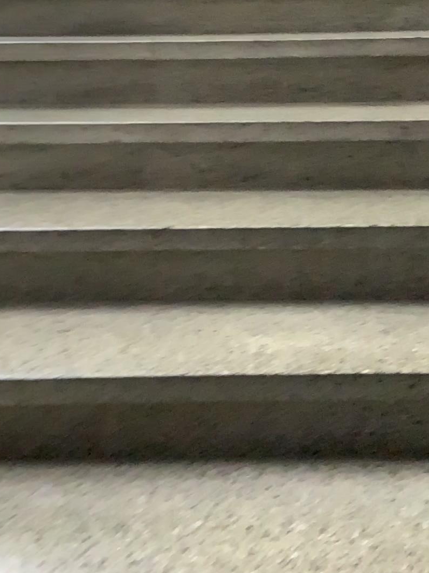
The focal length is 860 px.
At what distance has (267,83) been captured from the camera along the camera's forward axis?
82.9 inches

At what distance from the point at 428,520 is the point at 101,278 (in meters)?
0.77

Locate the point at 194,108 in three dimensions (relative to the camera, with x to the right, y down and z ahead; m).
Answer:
(-0.05, -0.44, 2.09)

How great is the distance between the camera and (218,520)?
128 cm

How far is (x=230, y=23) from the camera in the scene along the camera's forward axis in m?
2.23

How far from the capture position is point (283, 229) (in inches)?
64.7

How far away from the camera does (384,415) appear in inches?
55.7

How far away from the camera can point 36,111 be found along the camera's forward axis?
2056 mm

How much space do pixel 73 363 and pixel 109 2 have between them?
1343 millimetres

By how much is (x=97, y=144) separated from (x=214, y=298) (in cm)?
48

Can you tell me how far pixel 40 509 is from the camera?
1.32 metres

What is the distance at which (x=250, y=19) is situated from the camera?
2243 mm

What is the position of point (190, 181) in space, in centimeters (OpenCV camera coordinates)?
(-5, -24, 192)

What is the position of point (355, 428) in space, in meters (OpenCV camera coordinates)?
(0.23, 0.23, 1.43)

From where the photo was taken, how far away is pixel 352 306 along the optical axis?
1.65 meters
